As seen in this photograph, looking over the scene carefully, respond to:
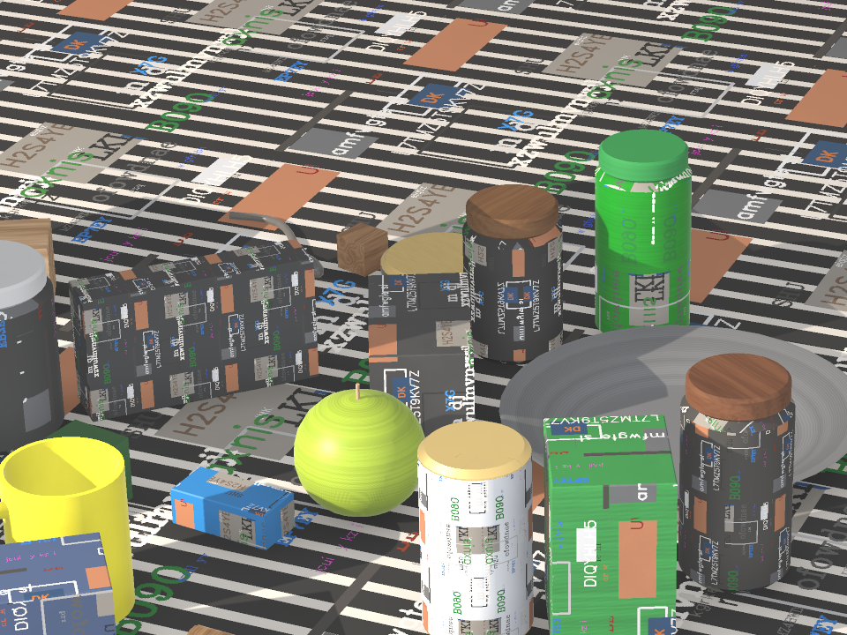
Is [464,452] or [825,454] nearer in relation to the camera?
[464,452]

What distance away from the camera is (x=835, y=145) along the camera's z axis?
243.4cm

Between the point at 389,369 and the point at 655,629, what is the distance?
0.983 feet

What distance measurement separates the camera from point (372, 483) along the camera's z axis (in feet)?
6.20

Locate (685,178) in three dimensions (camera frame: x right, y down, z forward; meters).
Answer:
(0.179, -0.095, 2.086)

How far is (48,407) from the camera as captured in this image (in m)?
2.01

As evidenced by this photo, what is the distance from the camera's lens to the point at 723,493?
1801 millimetres

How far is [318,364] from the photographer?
6.878 feet

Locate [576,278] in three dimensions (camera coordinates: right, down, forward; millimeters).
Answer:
(112, -29, 2230)

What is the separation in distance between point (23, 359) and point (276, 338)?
18.5 centimetres

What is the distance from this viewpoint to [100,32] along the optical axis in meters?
2.70

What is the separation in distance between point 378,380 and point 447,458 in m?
0.23

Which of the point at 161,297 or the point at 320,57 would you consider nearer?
the point at 161,297

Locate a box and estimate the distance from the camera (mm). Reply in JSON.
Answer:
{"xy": [610, 526], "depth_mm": 1728}

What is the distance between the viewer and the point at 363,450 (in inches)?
74.17

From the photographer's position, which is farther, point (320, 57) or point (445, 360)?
point (320, 57)

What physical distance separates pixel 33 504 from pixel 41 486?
2.72 inches

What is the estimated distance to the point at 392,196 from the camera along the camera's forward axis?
236.8 centimetres
